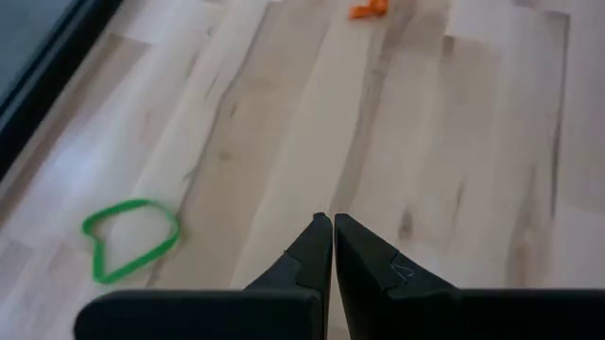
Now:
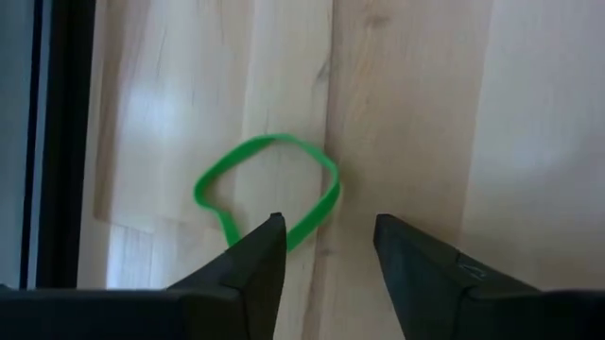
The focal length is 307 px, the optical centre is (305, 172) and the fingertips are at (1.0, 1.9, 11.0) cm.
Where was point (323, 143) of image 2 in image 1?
[177, 212]
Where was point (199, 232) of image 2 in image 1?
[72, 252]
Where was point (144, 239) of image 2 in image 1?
[23, 251]
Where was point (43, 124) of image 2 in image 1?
out of view
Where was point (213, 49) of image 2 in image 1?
[132, 142]
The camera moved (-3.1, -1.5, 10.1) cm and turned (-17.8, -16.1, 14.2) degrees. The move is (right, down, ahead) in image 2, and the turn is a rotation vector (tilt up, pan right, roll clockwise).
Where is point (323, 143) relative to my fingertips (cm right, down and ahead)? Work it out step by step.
Match in image 1: (177, 212)
Lens distortion: small
Corrected for the turn = (177, 212) rotated by (17.8, 16.1, -14.2) degrees = (271, 135)
Parallax in x = 271 - 323 = -52 px
Pixels from centre = 271 - 305 = -34 px
Depth = (focal length * move right - pixels from centre * move ahead) / parallax = (307 * (-3.1) - (-34) * 10.1) / (-52) = (-951.7 - (-343.4)) / (-52) = -608.3 / (-52) = 11.7 cm
Right of the camera = (x - centre x) * depth / focal length = (323 - 305) * 11.7 / 307 = 0.7 cm
Down from the camera = (y - centre y) * depth / focal length = (143 - 172) * 11.7 / 307 = -1.1 cm
Offset = (right, down, depth) - fingertips = (0.7, -1.1, 11.7) - (1.0, 1.9, 11.0) = (-0.3, -3.0, 0.7) cm
Is that point where the fingertips would close? no
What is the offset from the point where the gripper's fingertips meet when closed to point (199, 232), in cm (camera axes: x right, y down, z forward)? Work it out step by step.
Match in image 1: (72, 252)
Lens distortion: small
Corrected for the turn = (72, 252) rotated by (17.8, 16.1, -14.2) degrees = (204, 186)
Parallax in y = 186 - 232 = -46 px
Pixels from centre = 186 - 172 = 14 px
Depth = (focal length * move down - pixels from centre * move ahead) / parallax = (307 * (-1.5) - 14 * 10.1) / (-46) = (-460.5 - 141.4) / (-46) = -601.9 / (-46) = 13.1 cm
Right of the camera = (x - centre x) * depth / focal length = (199 - 305) * 13.1 / 307 = -4.5 cm
Down from the camera = (y - centre y) * depth / focal length = (232 - 172) * 13.1 / 307 = 2.6 cm
Offset = (right, down, depth) - fingertips = (-4.5, 2.6, 13.1) - (1.0, 1.9, 11.0) = (-5.5, 0.7, 2.1) cm
Is that point where the fingertips would close? no
